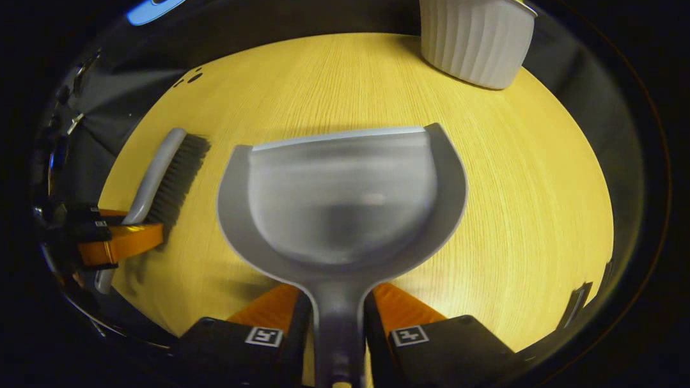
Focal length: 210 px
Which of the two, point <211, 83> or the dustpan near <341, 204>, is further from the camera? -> point <211, 83>
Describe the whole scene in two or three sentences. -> A gripper with orange fingers holds a grey dustpan by its handle above a yellow wood-grain surface. To the left, another orange and black gripper holds a brush with dark bristles. A pale ribbed container stands at the far side, and a few small dark bits lie on the surface at the upper left.
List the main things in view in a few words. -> Dustpan, brush, ribbed container, small dark bits, two grippers, wooden surface
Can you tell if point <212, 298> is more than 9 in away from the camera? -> no
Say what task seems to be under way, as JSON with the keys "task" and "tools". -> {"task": "sweeping small dark bits off a tabletop", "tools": ["brush", "dustpan"]}
